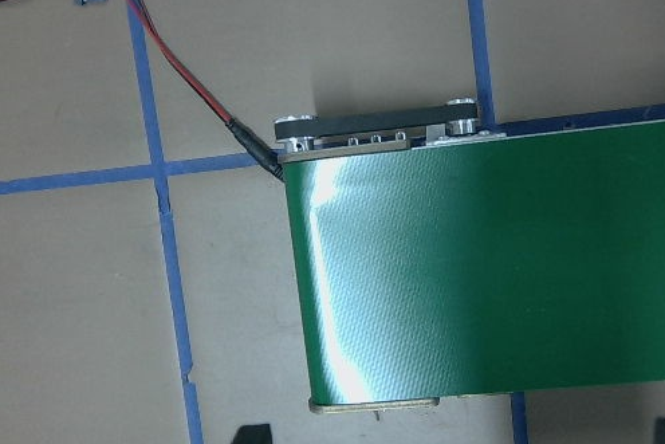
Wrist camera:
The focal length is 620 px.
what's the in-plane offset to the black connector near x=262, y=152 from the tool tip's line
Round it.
left: 0.12 m, then up: 0.07 m
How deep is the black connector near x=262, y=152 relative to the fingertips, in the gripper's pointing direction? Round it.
around 0.29 m
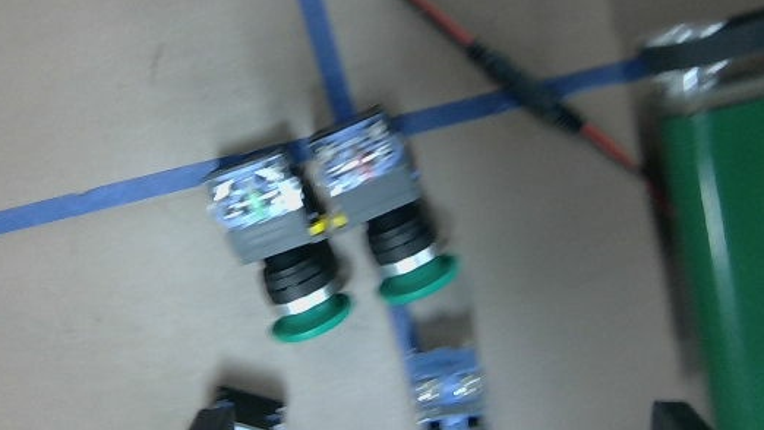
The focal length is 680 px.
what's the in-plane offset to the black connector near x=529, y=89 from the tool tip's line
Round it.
right: 0.05 m, then up: 0.08 m
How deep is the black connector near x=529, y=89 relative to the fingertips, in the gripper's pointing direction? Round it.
around 0.14 m
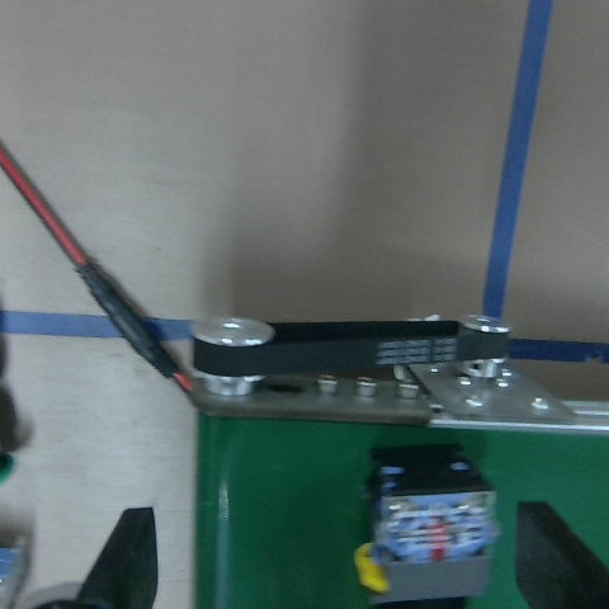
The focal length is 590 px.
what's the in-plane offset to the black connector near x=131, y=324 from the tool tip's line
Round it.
left: 0.08 m, then up: 0.04 m
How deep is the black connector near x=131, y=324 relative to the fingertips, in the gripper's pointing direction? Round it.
around 0.10 m
